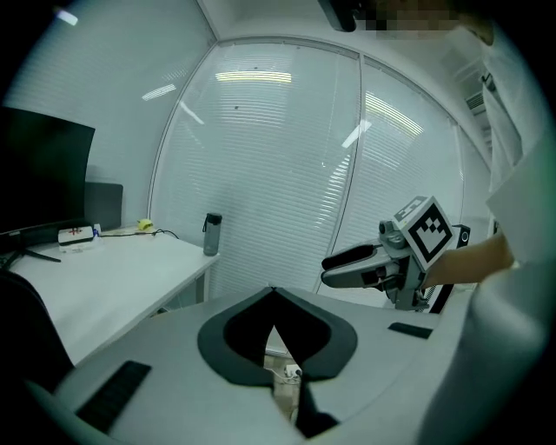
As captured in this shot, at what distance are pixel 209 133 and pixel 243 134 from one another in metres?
0.215

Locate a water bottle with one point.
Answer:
(213,235)

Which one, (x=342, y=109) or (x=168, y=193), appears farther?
(x=168, y=193)

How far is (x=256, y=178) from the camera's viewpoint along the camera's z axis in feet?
2.079

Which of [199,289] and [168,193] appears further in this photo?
[168,193]

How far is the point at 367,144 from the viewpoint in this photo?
0.567 m

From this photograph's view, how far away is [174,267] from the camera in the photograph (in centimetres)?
40.8

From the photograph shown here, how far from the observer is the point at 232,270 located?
70.4 cm

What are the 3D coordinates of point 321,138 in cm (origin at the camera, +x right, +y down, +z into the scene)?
(22.1, -42.7, 58.5)

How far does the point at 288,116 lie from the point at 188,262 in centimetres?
84.7

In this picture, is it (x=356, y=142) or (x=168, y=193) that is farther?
(x=168, y=193)

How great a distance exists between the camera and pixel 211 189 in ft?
2.160

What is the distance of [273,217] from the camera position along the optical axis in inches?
25.63

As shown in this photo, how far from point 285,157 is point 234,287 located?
2.538 ft

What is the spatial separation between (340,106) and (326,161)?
36.3 cm

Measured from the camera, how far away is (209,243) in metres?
0.576

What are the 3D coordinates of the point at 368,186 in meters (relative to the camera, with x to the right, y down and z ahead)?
(0.471, -0.189, 0.595)

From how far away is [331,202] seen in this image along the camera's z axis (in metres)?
0.622
